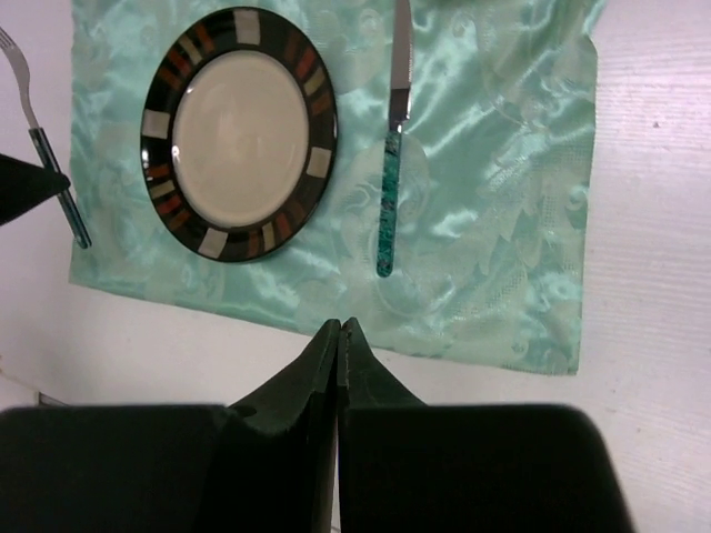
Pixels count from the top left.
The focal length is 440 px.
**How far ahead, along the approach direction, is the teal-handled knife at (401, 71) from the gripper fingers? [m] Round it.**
0.25m

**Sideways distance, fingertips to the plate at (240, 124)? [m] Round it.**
left by 0.10m

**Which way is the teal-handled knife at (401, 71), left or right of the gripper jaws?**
right

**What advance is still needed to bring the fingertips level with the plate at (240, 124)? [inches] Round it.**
11in

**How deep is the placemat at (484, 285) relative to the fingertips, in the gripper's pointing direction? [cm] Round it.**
12cm

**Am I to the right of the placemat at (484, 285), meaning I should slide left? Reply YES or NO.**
NO

